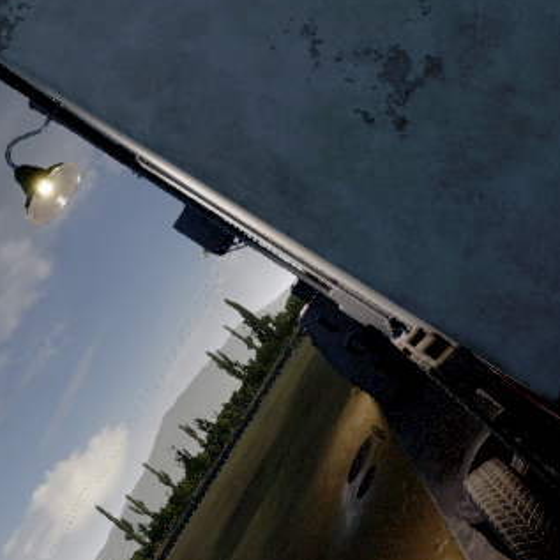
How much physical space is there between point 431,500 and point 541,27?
407cm

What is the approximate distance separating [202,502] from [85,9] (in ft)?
111

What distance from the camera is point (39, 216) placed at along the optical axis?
134 inches

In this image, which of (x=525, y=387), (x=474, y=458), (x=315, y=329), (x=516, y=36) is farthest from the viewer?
(x=315, y=329)

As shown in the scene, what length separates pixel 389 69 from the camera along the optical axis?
2062mm

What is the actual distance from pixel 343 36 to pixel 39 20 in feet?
4.01

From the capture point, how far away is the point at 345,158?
6.80ft

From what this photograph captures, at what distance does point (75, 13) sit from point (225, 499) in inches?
944

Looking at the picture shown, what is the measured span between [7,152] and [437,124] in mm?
2622

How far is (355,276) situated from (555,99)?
93 centimetres

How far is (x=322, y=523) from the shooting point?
320 inches

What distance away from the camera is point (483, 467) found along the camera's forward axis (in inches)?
107

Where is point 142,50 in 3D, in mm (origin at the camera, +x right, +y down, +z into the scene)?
(-546, -911, 2098)

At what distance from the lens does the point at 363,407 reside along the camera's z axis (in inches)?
369

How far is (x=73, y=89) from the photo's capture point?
6.92 feet

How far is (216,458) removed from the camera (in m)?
47.8

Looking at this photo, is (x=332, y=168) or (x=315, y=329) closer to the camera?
(x=332, y=168)

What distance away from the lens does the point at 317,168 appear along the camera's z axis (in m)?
2.08

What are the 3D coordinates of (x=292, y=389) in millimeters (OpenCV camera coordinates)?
(360, 4232, 23481)

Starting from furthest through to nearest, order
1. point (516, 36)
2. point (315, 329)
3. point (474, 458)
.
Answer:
1. point (315, 329)
2. point (474, 458)
3. point (516, 36)

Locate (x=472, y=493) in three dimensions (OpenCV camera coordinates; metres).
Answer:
(0.79, 0.88, 2.61)

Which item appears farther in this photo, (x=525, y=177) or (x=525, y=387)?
(x=525, y=387)

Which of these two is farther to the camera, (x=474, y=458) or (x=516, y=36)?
(x=474, y=458)
